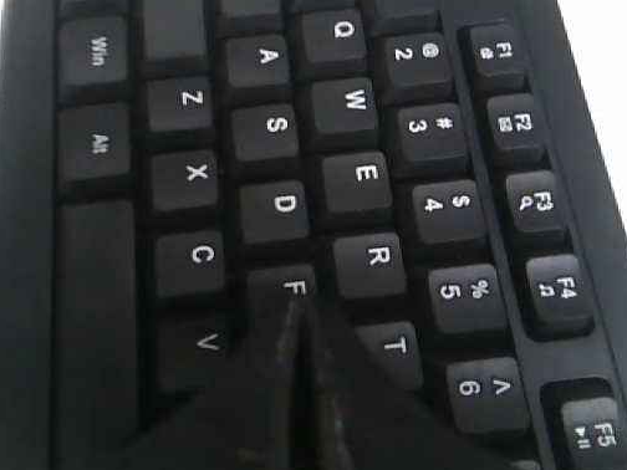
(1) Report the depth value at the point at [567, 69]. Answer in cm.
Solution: 14.8
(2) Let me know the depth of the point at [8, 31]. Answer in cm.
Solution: 14.9
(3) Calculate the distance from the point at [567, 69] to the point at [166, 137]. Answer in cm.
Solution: 9.7
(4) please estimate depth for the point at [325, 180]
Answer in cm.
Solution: 13.5
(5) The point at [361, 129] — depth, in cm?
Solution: 13.9
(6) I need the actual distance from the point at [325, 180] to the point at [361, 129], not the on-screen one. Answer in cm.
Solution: 1.5
